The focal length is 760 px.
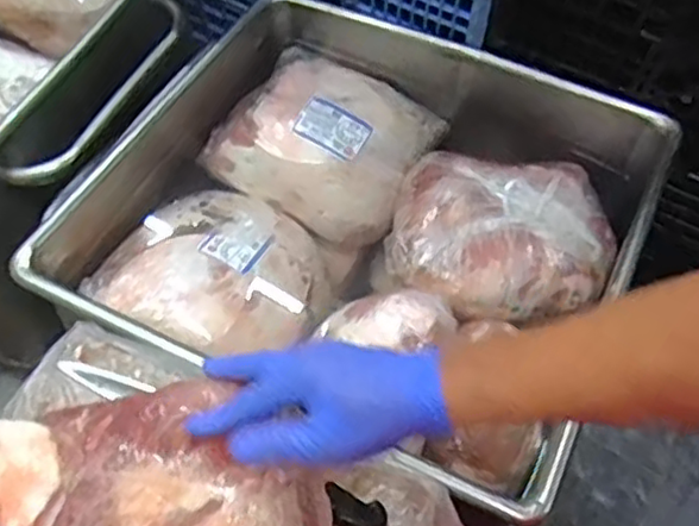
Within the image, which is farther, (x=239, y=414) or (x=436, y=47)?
(x=436, y=47)

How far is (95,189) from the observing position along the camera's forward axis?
3.327 feet

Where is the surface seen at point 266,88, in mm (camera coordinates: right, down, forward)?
(-128, -269, 1179)

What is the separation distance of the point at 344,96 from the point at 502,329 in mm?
432

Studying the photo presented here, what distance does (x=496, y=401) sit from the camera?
44.5 centimetres

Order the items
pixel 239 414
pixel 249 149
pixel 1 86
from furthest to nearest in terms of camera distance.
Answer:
pixel 249 149 > pixel 1 86 > pixel 239 414

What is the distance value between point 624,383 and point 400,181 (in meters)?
0.763

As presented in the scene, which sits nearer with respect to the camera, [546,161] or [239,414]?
[239,414]

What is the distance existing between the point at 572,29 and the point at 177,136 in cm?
57.9

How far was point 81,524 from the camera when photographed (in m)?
0.478

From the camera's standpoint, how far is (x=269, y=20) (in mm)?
1226

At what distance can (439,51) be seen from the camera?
1162 mm

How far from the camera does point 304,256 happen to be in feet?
3.604

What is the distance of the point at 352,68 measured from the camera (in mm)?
1250

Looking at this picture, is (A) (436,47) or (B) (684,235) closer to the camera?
(A) (436,47)

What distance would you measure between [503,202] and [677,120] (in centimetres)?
26.6

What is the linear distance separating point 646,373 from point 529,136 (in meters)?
0.841

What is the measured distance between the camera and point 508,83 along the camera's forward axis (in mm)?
1133

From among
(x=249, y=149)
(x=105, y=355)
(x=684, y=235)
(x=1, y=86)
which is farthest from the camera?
(x=684, y=235)

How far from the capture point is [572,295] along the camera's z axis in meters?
1.062

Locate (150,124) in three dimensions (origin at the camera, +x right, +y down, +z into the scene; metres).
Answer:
(-0.286, -0.199, 1.097)

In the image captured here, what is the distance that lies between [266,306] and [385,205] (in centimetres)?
26.0

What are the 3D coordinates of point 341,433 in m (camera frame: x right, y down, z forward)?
(-0.005, 0.106, 0.472)
